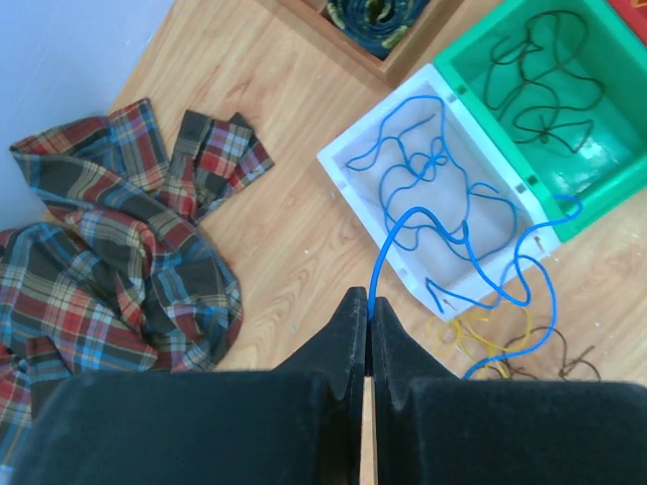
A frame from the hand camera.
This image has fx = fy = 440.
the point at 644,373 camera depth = 348 mm
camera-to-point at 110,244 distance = 494 mm
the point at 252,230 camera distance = 484 mm
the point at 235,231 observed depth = 492 mm
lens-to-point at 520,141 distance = 376 mm
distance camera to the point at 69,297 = 490 mm
